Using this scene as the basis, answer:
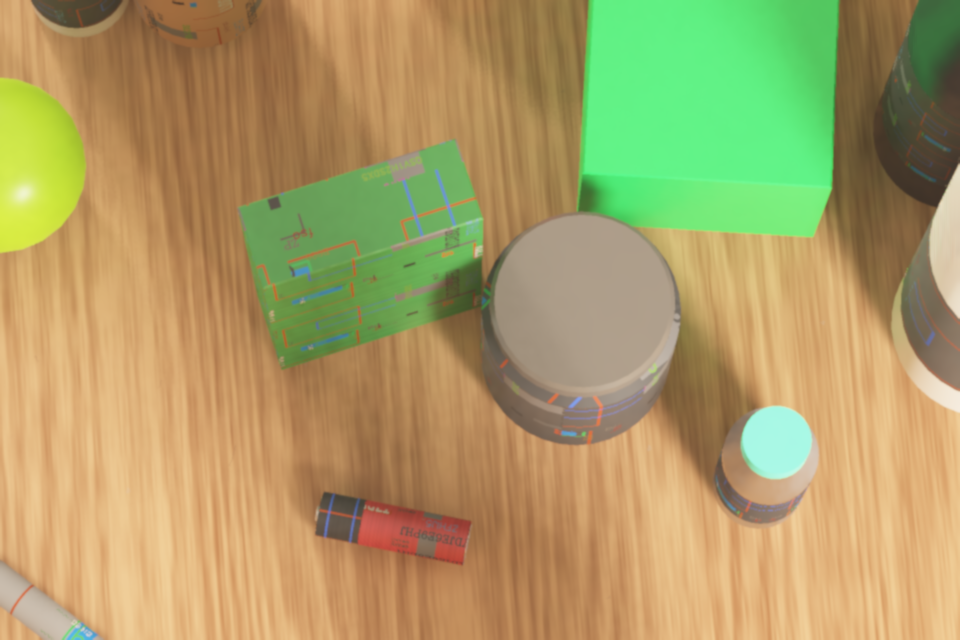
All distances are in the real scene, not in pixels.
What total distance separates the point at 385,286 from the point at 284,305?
5.2 cm

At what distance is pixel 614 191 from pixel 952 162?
0.154m

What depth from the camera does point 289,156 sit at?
6.185ft

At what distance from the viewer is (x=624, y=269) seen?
5.755ft

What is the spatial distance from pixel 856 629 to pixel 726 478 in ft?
0.359

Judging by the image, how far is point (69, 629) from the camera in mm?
1820

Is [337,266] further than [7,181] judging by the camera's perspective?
No

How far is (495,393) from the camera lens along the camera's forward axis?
6.024 ft

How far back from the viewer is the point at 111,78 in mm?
1893

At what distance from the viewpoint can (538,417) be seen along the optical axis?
5.920 feet

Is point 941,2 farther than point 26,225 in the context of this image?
No

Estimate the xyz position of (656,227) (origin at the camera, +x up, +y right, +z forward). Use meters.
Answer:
(0.044, 0.083, 1.877)

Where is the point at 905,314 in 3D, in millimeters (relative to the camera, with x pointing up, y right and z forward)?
(3, 194, 1816)

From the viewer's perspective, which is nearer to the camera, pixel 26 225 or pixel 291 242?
pixel 291 242

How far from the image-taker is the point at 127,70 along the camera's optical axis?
189.4 cm

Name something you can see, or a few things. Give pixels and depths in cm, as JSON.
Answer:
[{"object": "battery", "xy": [392, 528], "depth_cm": 182.7}, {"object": "jar", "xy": [578, 328], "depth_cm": 174.9}]

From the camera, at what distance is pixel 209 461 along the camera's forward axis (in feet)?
6.083

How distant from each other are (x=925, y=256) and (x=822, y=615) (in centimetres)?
19.9
